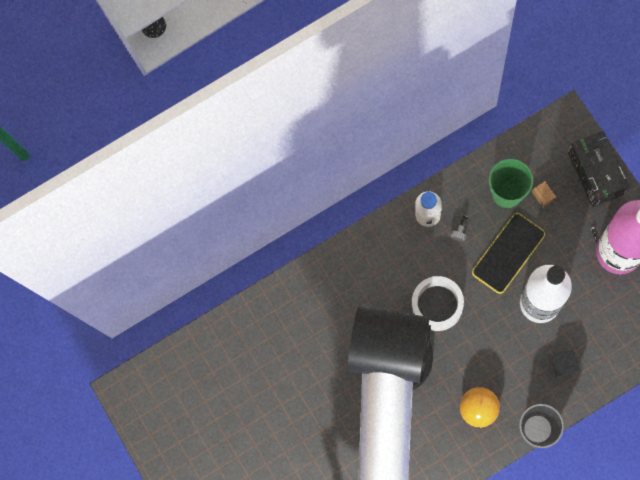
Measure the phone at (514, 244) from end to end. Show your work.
Physical size ≈ 14.8 cm
Endpoints: (485, 284), (531, 222)
Apparent size = √((531 − 485)² + (284 − 222)²) = 77 px
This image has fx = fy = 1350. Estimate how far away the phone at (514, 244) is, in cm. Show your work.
Distance = focal length × physical size ÷ apparent size = 1350 × 14.8 ÷ 77 = 259.5 cm
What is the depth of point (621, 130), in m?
3.323
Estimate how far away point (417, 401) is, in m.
2.514
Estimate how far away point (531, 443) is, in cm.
240.2
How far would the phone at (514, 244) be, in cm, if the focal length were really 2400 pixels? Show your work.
Distance = focal length × physical size ÷ apparent size = 2400 × 14.8 ÷ 77 = 461.3 cm
